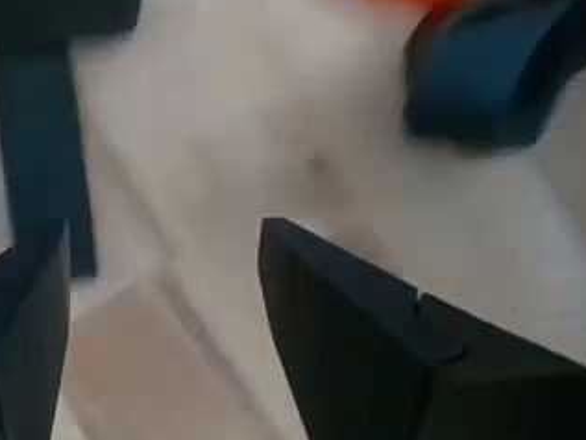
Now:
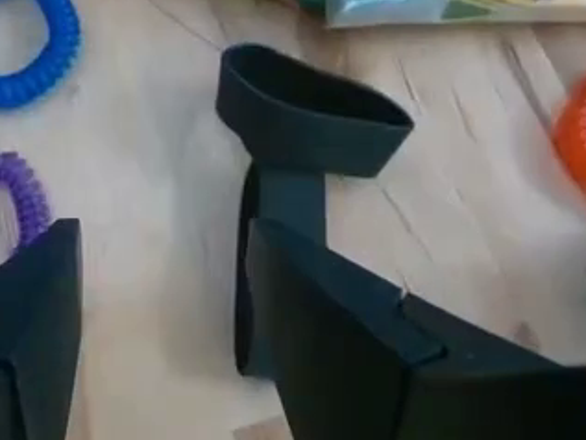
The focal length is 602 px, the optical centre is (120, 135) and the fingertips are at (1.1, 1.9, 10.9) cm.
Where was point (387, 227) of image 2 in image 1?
[164, 83]
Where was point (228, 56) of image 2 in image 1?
out of view
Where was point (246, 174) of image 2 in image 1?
out of view
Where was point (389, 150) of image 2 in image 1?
[136, 2]
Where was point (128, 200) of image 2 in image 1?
out of view
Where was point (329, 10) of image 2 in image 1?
out of view
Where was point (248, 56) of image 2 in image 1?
out of view
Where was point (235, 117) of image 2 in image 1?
out of view
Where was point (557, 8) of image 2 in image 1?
out of view
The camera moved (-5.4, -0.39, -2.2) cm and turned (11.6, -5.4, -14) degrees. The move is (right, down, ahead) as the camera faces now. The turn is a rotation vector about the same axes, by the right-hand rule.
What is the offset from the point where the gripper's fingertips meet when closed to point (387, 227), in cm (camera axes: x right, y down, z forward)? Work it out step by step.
In image 1: (164, 83)
Lens distortion: small
With the camera's turn undone = (164, 83) rotated by (-11.6, 5.4, 14) degrees = (218, 224)
Shift in x = 218 - 387 = -169 px
Pixels from centre = 218 - 120 = 98 px
Depth = (focal length · move right - pixels from centre · move ahead) / shift = (602 · (-5.4) - 98 · (-2.2)) / (-169) = (-3250.8 - (-215.6)) / (-169) = -3035.2 / (-169) = 18.0 cm
Right of the camera = (x - centre x) · depth / focal length = (387 - 120) · 18.0 / 602 = 8.0 cm
Down from the camera = (y - centre y) · depth / focal length = (227 - 135) · 18.0 / 602 = 2.8 cm
From the fingertips = (right, down, depth) - fingertips = (8.0, 2.8, 18.0) - (1.1, 1.9, 10.9) = (6.9, 0.9, 7.1) cm
Is that point where the fingertips would close? no
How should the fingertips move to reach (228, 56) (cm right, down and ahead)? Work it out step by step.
In image 1: out of view, so can't triangulate
Depth by eye ≈ 17.5 cm
Right of the camera = (x - centre x) · depth / focal length = (228 - 120) · 17.5 / 602 = 3.1 cm
Down from the camera = (y - centre y) · depth / focal length = (56 - 135) · 17.5 / 602 = -2.3 cm
From the fingertips = (right, down, depth) - fingertips = (3.1, -2.3, 17.5) - (1.1, 1.9, 10.9) = (2.0, -4.2, 6.6) cm
Is that point where the fingertips would close? no
